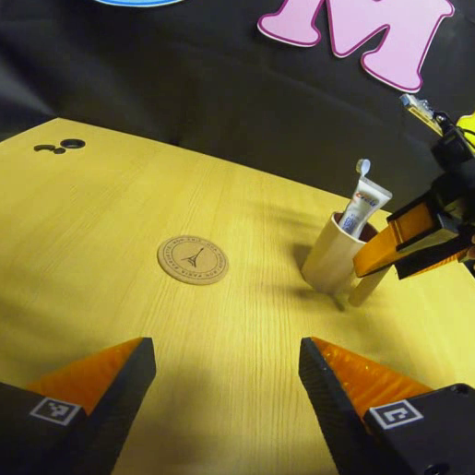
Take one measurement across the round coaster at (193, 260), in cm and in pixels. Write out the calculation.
Actual span ≈ 8.6 cm
Opposite edges: (158, 255), (227, 264)
Span in the image = √((227 − 158)² + (264 − 255)²) = 70 px
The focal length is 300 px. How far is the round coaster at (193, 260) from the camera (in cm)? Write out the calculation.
Depth = focal length × actual span / span in the image = 300 × 8.6 / 70 = 36.9 cm
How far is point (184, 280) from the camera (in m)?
0.32
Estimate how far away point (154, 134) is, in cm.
59.5
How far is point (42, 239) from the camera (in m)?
0.30
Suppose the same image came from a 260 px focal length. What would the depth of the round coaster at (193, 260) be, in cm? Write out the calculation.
Depth = focal length × actual span / span in the image = 260 × 8.6 / 70 = 31.9 cm
